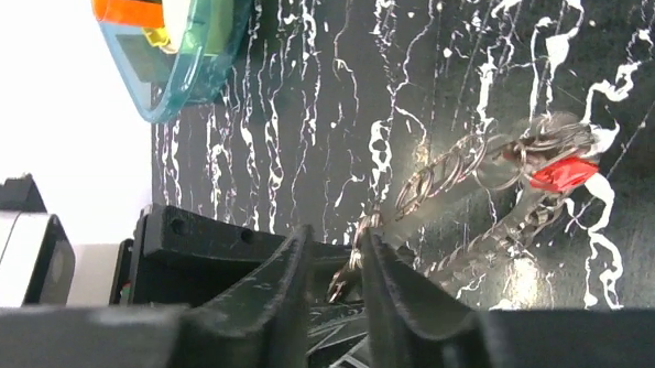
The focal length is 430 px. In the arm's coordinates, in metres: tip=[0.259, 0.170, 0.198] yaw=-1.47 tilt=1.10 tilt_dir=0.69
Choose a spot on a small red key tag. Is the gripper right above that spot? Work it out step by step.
Small red key tag: pixel (569, 173)
Where the gripper would land: (400, 221)
Error right in the image ≈ 0.044 m
Error up in the image ≈ 0.018 m
Image right, in the arm's axes = (cos(yaw), sin(yaw)) = (cos(-1.47), sin(-1.47)) = (0.101, -0.995)
Image up, in the arm's axes = (-sin(yaw), cos(yaw)) = (0.995, 0.101)
Move = error right × image right + error up × image up = 0.044 × (0.101, -0.995) + 0.018 × (0.995, 0.101) = (0.022, -0.042) m
New position = tip + move = (0.259, 0.170) + (0.022, -0.042) = (0.281, 0.128) m
Length of the move = √(0.022² + (-0.042)²) = 0.047 m
Lined up (within 0.02 m)? 0.047 ≥ 0.02, so no
